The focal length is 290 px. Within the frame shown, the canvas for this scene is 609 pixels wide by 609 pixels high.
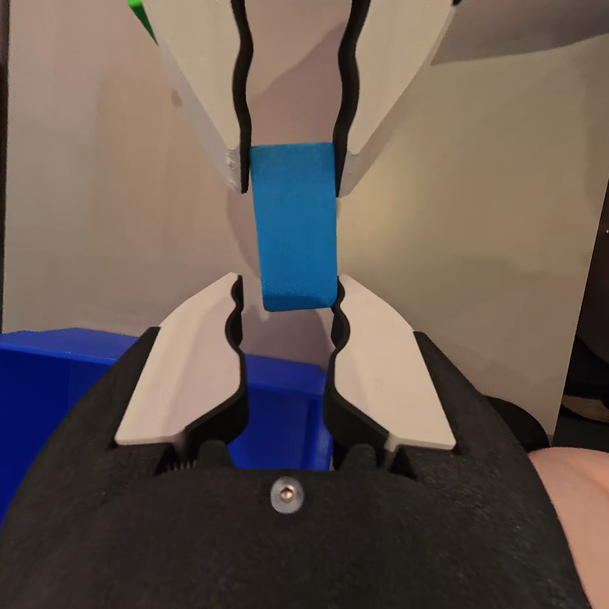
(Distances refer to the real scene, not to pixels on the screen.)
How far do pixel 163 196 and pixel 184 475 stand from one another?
0.29 metres

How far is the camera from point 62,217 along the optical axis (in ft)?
0.94

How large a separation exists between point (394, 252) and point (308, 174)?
0.19m

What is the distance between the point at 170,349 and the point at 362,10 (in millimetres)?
106

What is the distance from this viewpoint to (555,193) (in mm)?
258

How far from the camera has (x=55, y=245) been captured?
0.948 feet

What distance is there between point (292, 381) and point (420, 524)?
6.48 inches

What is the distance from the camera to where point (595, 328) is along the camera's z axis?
0.35m

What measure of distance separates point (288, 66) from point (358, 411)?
311mm

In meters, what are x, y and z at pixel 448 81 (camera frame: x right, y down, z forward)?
(0.126, -0.197, 0.252)

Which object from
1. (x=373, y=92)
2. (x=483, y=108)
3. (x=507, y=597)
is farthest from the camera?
(x=483, y=108)

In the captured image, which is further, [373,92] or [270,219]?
[270,219]

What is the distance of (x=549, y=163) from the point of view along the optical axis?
255mm

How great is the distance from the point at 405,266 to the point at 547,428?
0.649 ft

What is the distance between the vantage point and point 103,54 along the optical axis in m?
0.26

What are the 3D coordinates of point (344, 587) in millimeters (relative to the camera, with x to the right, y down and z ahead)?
(5, 39, 42)

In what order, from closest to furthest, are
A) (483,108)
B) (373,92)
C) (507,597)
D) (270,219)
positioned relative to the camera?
(507,597), (373,92), (270,219), (483,108)

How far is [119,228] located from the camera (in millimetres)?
283

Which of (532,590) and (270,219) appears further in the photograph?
(270,219)

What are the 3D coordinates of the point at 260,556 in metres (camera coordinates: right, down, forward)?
(-0.007, 0.037, 0.044)

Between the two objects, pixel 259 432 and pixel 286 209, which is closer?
pixel 286 209

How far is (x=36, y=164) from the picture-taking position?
280mm

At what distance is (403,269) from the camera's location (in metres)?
0.27
